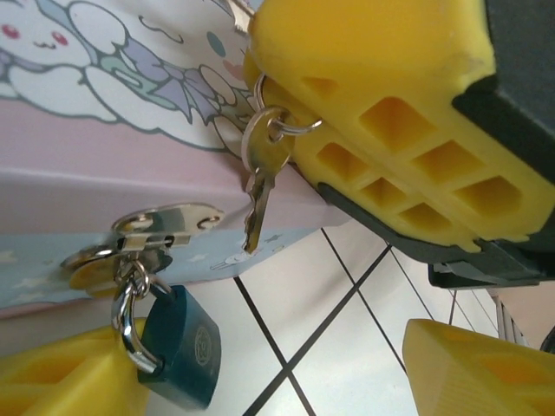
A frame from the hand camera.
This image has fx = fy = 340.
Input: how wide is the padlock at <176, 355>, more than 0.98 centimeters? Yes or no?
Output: Yes.
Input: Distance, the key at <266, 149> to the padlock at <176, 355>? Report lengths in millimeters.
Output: Around 50 millimeters.
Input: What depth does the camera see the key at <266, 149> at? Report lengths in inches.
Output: Around 2.6 inches.
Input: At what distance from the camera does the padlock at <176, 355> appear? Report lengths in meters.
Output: Around 0.077 meters.
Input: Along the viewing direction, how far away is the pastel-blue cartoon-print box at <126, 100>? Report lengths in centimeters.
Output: Around 5.4 centimeters.
